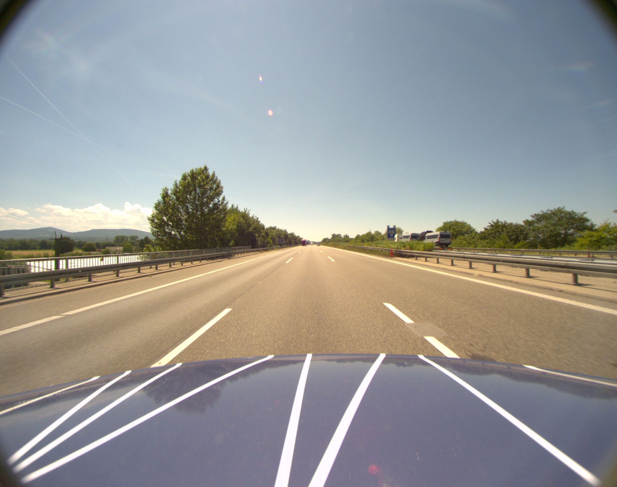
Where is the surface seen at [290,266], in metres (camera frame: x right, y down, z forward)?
(-1.40, 1.44, 15.38)

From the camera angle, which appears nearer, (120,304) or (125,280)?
(120,304)

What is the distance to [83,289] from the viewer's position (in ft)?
27.4

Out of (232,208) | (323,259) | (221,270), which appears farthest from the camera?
(232,208)

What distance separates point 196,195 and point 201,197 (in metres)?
1.91

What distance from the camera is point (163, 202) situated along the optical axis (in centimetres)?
2273

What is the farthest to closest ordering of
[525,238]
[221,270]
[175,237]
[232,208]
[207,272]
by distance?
1. [232,208]
2. [525,238]
3. [175,237]
4. [221,270]
5. [207,272]

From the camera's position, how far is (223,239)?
32.4m

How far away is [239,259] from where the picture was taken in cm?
2385

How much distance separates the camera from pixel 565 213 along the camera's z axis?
30.3 meters

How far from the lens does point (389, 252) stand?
1946 centimetres

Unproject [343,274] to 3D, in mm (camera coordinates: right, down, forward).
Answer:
(1690, 1436, 10836)

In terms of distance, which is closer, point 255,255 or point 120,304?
point 120,304

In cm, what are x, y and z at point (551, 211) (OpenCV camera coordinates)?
(3624, -512, 3250)

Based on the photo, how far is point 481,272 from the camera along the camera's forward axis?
31.4 ft

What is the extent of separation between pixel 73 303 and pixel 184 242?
56.6 ft

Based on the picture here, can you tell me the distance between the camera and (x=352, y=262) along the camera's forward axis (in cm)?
1687

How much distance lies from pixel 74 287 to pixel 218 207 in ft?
60.4

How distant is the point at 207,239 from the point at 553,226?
47375mm

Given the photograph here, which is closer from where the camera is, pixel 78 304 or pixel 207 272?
pixel 78 304

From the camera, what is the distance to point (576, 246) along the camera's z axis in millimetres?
26468

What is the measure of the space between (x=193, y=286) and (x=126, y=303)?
8.52ft

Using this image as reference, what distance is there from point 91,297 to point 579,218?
49663 mm
